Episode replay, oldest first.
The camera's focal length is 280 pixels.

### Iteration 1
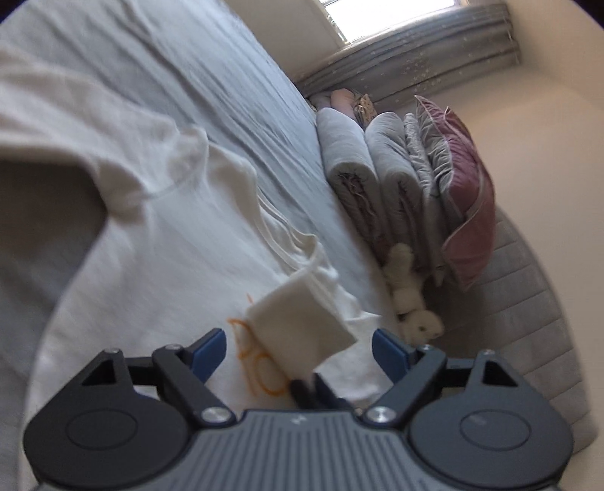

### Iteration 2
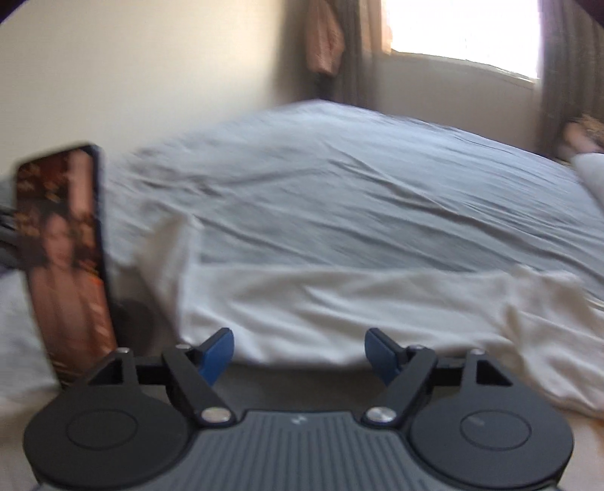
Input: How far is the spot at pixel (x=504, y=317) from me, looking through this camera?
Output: Roughly 18.8 cm.
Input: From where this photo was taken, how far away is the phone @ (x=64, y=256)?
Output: Maybe 11.3 cm.
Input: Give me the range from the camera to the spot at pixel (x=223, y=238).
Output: Approximately 29.5 cm.
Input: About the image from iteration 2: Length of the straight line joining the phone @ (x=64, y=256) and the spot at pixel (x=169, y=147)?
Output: About 69.2 cm apart.
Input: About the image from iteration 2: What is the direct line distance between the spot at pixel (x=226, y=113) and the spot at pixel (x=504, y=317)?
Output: It comes to 193.4 cm.
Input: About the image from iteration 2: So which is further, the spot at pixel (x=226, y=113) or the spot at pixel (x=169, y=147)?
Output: I think the spot at pixel (x=226, y=113).
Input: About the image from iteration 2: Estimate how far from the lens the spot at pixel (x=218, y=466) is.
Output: Maybe 4.4 cm.
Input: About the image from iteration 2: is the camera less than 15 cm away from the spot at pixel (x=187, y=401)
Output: Yes.
